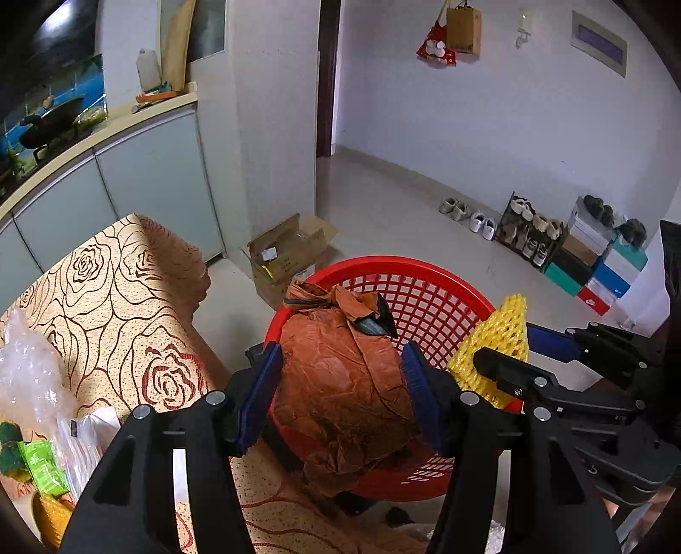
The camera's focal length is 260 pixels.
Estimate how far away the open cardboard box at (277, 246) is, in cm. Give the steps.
Real span: about 20.2 cm
Edges: (263, 233), (304, 269)
Apparent span = sqrt((304 - 263)^2 + (269 - 233)^2) = 55 px
Distance from the camera = focal length * real span / apparent span = 260 * 20.2 / 55 = 95.5 cm
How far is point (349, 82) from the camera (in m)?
1.62
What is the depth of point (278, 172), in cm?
81.0
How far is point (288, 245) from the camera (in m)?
0.94
